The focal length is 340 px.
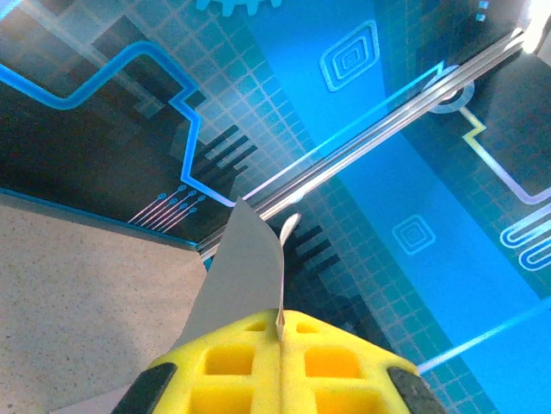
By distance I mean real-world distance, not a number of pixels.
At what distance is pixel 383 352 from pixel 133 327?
1.772ft

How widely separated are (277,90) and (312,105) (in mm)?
108

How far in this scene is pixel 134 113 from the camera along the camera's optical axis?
1.597ft

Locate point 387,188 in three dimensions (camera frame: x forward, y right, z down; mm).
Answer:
(818, 275, -44)

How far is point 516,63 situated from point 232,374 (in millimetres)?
977

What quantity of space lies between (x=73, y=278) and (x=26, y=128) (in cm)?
21.2

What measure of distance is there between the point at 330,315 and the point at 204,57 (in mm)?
613

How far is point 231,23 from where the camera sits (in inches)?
17.58

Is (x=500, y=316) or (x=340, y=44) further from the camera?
(x=500, y=316)

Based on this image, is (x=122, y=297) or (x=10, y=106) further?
(x=122, y=297)

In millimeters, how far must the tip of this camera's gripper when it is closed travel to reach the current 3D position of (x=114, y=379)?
451

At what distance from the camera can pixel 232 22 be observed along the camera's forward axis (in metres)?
0.446

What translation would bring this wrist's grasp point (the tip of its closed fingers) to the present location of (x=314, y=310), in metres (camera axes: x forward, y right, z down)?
(0.717, 0.094, 0.218)

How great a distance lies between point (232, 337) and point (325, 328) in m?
0.022

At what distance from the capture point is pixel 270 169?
31.25 inches

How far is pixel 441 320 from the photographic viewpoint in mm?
708

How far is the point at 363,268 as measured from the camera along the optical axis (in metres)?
0.794

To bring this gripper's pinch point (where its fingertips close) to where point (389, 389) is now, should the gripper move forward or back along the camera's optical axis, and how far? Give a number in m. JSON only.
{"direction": "back", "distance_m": 0.036}

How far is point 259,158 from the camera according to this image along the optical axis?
0.736m

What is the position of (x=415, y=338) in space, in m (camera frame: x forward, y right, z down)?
(0.717, 0.302, 0.284)

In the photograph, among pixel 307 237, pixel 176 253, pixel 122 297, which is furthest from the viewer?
pixel 307 237

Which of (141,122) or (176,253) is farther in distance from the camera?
(176,253)

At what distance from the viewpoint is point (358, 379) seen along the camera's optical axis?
0.201 feet

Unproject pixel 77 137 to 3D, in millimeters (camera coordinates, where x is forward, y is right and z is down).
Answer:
(473, -282, -98)

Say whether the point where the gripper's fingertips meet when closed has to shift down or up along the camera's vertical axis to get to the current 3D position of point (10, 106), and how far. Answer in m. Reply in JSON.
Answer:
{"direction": "up", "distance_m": 0.153}

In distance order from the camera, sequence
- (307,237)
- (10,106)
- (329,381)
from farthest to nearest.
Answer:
1. (307,237)
2. (10,106)
3. (329,381)

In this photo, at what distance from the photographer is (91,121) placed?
463mm
